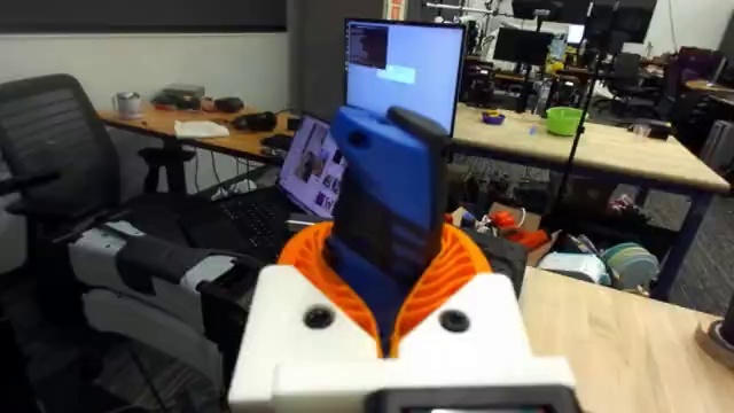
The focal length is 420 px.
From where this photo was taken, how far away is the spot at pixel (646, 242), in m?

roughly 1.95m

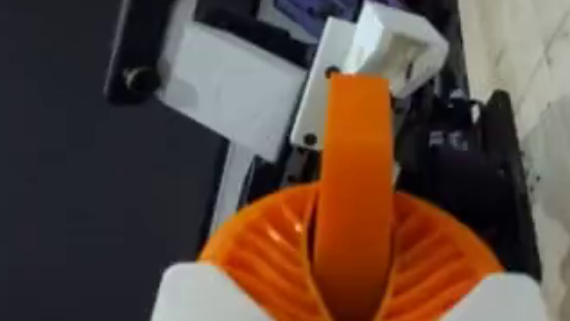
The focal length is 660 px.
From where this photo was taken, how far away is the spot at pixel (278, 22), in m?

roughly 3.14m

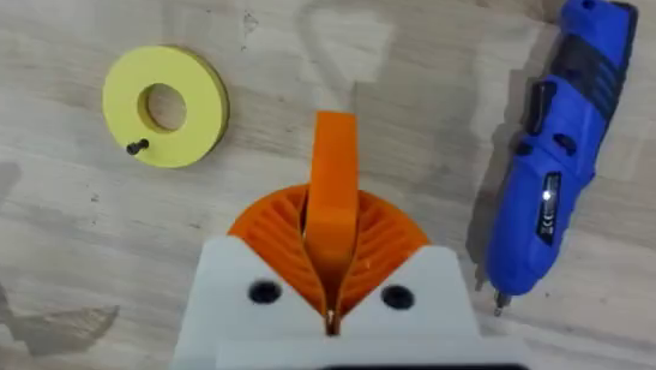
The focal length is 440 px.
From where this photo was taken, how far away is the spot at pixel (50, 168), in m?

roughly 0.35m

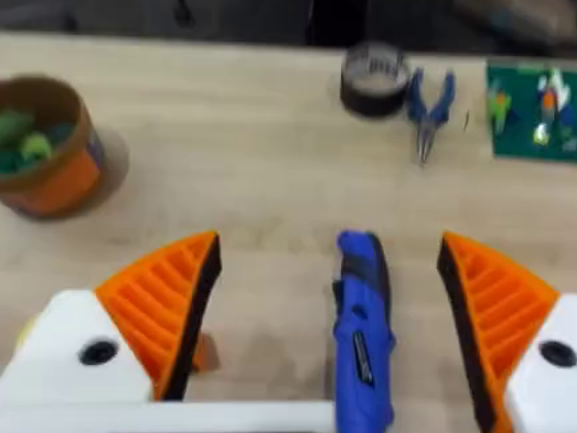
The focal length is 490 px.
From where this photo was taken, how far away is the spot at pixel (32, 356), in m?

roughly 0.12m

